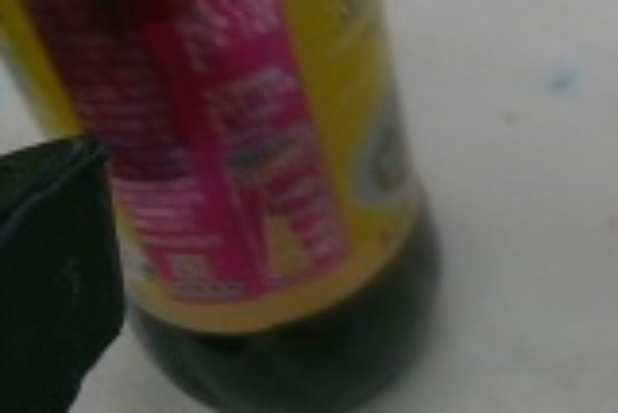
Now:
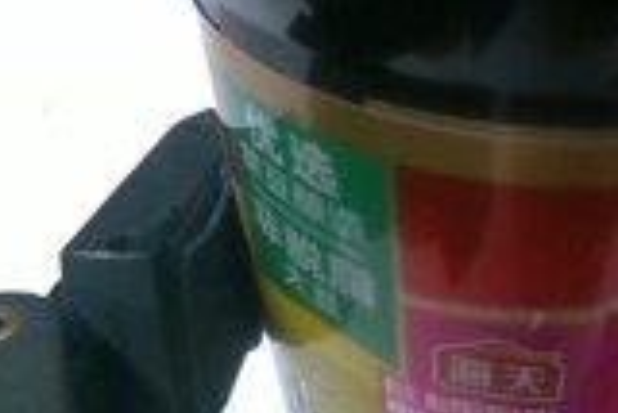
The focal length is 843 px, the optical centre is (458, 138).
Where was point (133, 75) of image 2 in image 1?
out of view
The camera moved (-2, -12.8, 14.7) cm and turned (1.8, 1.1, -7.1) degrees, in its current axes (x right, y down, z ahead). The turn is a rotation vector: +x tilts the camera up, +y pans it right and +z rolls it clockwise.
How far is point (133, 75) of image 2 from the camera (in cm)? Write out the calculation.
Same point in image 1: out of view, so can't triangulate
Depth: about 28.8 cm
